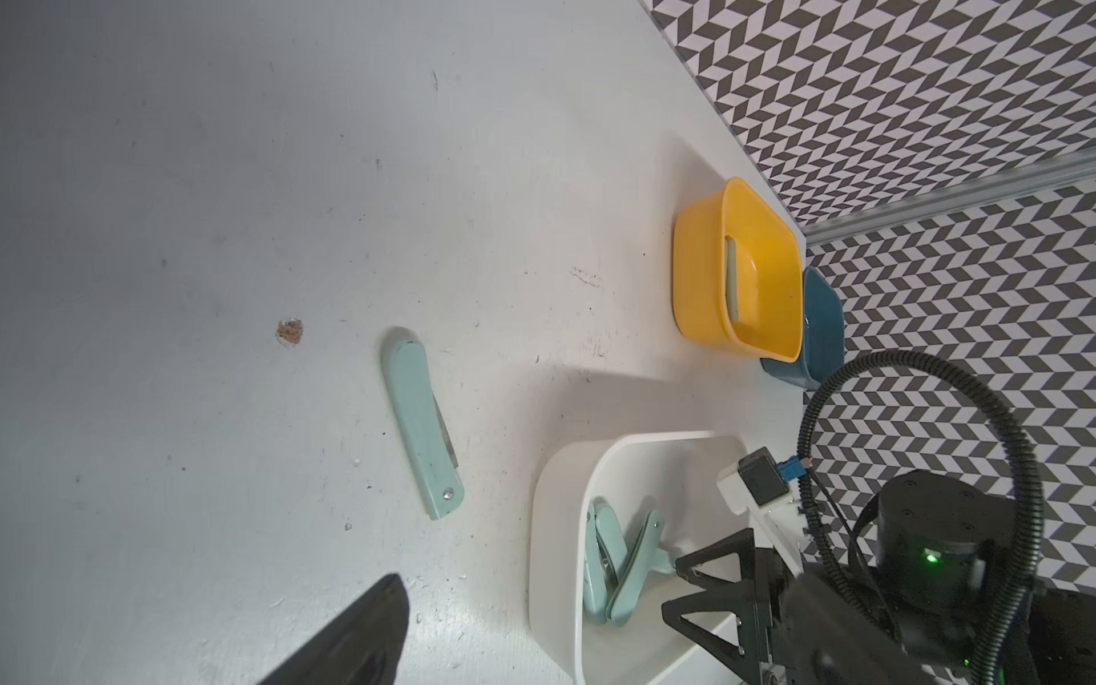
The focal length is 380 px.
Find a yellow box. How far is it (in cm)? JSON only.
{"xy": [744, 217], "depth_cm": 47.6}
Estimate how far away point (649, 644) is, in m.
0.31
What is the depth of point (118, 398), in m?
0.15
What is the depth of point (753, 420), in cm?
59.6
